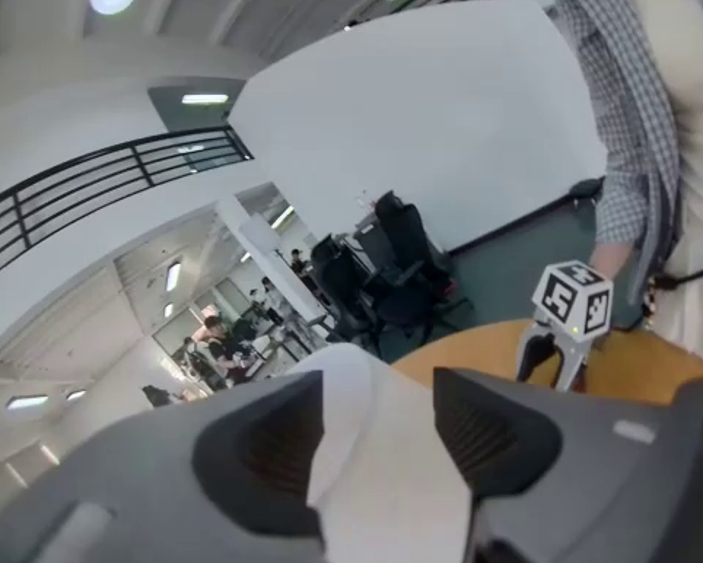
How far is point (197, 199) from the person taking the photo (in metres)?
2.091

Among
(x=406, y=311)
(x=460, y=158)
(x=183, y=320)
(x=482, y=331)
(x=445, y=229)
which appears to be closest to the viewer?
(x=482, y=331)

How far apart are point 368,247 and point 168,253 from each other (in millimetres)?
3019

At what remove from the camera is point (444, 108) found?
1.606m

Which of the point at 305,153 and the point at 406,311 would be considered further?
the point at 305,153

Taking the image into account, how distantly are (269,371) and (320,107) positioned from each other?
2.957 meters

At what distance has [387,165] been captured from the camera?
7.105ft

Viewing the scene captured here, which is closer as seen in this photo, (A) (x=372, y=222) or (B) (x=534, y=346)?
(B) (x=534, y=346)

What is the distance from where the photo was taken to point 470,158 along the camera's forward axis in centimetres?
177.7

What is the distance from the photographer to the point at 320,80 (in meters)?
1.846

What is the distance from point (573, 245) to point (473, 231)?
3.514ft

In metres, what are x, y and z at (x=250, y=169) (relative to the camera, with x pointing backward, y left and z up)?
(-2.703, 1.430, 1.518)

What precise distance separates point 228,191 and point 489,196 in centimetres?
299.2

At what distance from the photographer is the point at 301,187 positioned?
275.9cm

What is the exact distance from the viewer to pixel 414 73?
59.25 inches

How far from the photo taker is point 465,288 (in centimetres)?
193.9

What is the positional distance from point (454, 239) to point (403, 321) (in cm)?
147.8

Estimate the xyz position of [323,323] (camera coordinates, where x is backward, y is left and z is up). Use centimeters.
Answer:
(-176.7, 23.1, -33.7)

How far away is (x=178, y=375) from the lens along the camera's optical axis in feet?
14.944

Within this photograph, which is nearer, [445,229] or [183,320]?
[445,229]

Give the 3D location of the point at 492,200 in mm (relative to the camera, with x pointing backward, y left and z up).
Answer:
(-1918, -1455, 833)

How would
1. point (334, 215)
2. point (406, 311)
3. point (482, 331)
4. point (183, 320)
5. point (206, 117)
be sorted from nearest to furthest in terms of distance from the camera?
point (482, 331) → point (406, 311) → point (334, 215) → point (206, 117) → point (183, 320)

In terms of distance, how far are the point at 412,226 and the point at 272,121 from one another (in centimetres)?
240.9
